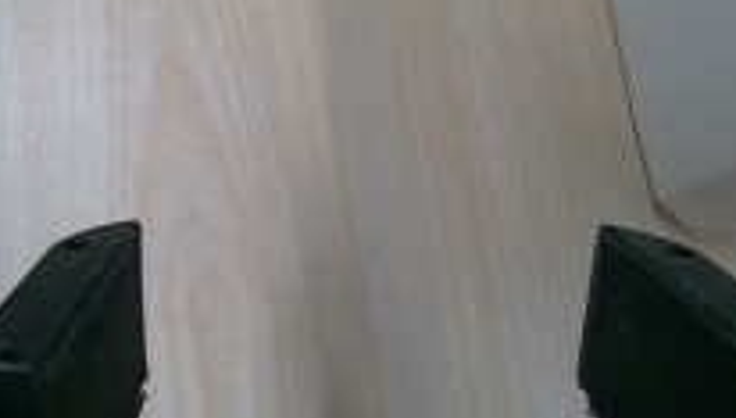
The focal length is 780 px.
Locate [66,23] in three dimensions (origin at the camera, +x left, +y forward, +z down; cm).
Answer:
(7.2, 17.8, -4.4)

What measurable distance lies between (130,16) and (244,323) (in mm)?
77

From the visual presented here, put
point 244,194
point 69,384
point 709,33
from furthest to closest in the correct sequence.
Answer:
point 244,194 → point 709,33 → point 69,384

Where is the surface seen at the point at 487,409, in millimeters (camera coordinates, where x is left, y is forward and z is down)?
(-26, 175, 44)

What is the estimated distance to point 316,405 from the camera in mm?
171

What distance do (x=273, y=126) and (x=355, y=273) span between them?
39mm

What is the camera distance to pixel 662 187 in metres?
0.180

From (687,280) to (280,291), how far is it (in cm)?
10.4

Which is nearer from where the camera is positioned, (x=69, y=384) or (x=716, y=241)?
(x=69, y=384)

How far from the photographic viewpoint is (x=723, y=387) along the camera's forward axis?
3.02 inches

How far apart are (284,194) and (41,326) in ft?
0.350

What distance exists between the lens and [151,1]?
18.1cm

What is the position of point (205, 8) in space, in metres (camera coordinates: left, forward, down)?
(0.039, 0.182, -0.048)

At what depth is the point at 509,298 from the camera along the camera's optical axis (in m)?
0.180

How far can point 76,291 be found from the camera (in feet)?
0.262

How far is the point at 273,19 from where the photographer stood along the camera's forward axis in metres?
0.184

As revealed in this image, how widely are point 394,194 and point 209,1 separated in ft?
0.209

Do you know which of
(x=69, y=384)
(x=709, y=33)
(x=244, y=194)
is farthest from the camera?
(x=244, y=194)

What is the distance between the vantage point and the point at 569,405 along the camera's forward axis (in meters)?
0.177

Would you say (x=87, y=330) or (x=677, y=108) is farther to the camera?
(x=677, y=108)

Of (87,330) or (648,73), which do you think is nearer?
(87,330)

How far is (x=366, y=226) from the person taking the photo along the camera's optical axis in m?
0.179
